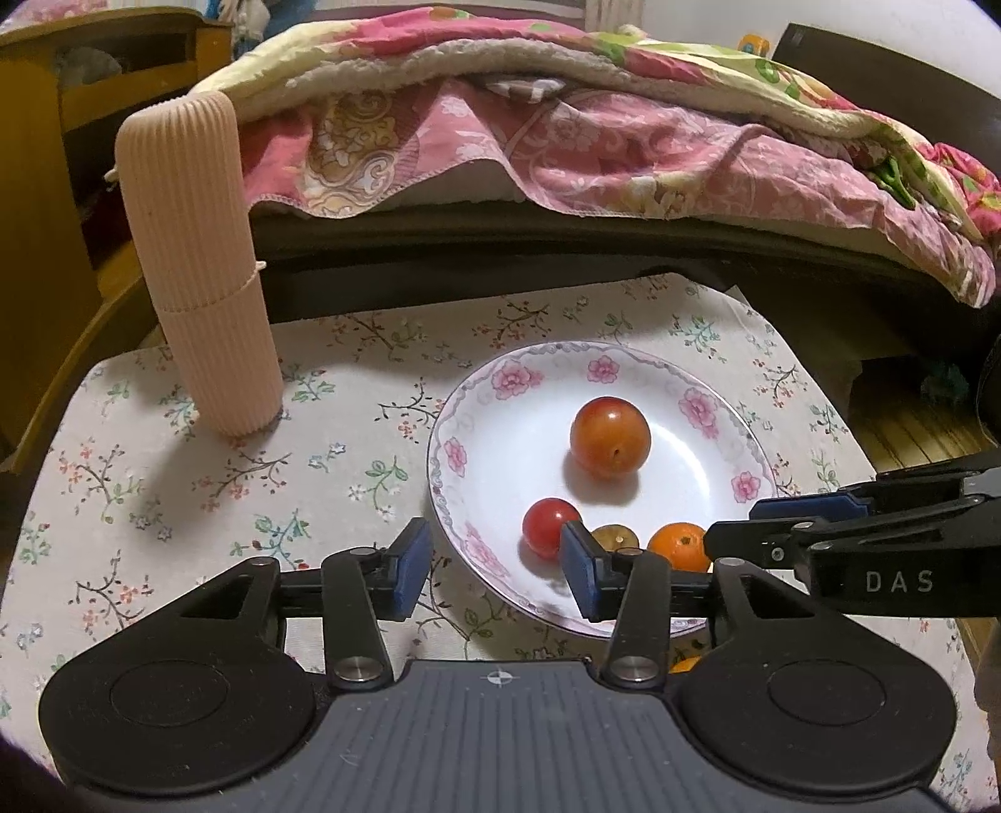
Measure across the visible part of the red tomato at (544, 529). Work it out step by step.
Real size ≈ 2.6 cm
Edge pixels: (532, 550), (562, 500)
Apparent size = sqrt((562 - 532)^2 + (550 - 500)^2) = 58 px
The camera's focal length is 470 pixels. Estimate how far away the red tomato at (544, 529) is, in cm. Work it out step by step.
Distance = focal length * real size / apparent size = 470 * 2.6 / 58 = 21.1 cm
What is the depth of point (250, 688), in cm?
5.2
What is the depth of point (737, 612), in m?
0.070
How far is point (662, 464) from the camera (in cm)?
26.2
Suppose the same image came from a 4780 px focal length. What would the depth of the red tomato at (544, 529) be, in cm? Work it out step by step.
Distance = focal length * real size / apparent size = 4780 * 2.6 / 58 = 214.3 cm
